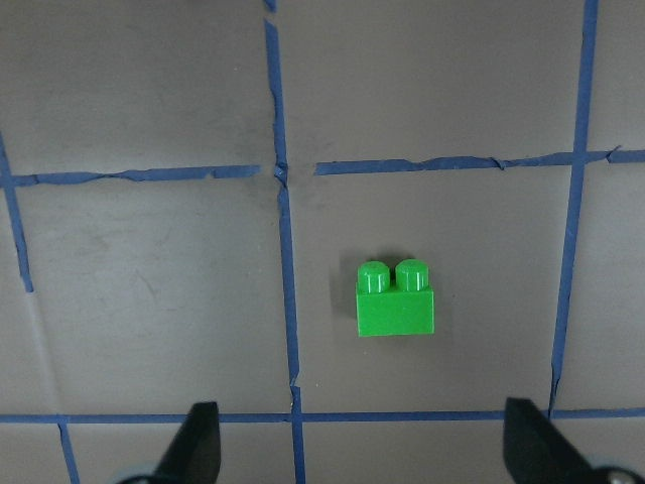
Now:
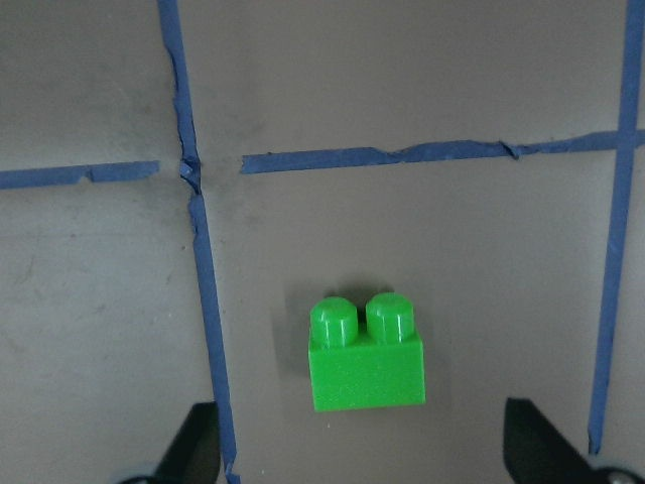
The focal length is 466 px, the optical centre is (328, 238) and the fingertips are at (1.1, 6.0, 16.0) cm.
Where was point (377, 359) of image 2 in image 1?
[402, 301]
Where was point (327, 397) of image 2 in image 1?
[367, 326]
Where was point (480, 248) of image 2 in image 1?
[476, 230]
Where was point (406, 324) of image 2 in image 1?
[423, 278]
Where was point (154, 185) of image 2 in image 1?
[256, 181]
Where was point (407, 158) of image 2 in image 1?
[428, 167]
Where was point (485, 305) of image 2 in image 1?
[478, 269]
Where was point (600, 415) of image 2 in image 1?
[560, 353]
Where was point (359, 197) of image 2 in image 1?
[393, 192]
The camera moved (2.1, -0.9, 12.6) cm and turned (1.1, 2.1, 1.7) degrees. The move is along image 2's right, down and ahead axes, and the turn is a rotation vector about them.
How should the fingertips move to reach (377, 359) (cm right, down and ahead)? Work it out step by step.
Same point in image 1: (402, 301)
Lens distortion: small
Without the rotation = (402, 301) rotated by (-1.1, -2.1, -1.7) degrees = (387, 308)
Disparity in y = 308 - 359 = -51 px
Pixels from centre = 308 - 238 = 70 px
Depth = (focal length * move down - pixels from centre * move ahead) / disparity = (466 * (-0.9) - 70 * 12.6) / (-51) = (-419.4 - 882) / (-51) = -1301.4 / (-51) = 25.5 cm
Right of the camera = (x - centre x) * depth / focal length = (377 - 328) * 25.5 / 466 = 2.7 cm
Down from the camera = (y - centre y) * depth / focal length = (359 - 238) * 25.5 / 466 = 6.6 cm
Offset = (right, down, depth) - fingertips = (2.7, 6.6, 25.5) - (1.1, 6.0, 16.0) = (1.6, 0.6, 9.5) cm
Would the fingertips close on that exact spot? no
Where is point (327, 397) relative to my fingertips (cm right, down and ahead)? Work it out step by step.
Same point in image 1: (367, 326)
Lens distortion: small
Without the rotation = (367, 326) rotated by (-1.1, -2.1, -1.7) degrees = (353, 334)
Disparity in y = 334 - 397 = -63 px
Pixels from centre = 334 - 238 = 96 px
Depth = (focal length * move down - pixels from centre * move ahead) / disparity = (466 * (-0.9) - 96 * 12.6) / (-63) = (-419.4 - 1209.6) / (-63) = -1629 / (-63) = 25.9 cm
Right of the camera = (x - centre x) * depth / focal length = (327 - 328) * 25.9 / 466 = -0.1 cm
Down from the camera = (y - centre y) * depth / focal length = (397 - 238) * 25.9 / 466 = 8.8 cm
Offset = (right, down, depth) - fingertips = (-0.1, 8.8, 25.9) - (1.1, 6.0, 16.0) = (-1.2, 2.8, 9.9) cm
Would the fingertips close on that exact spot? no
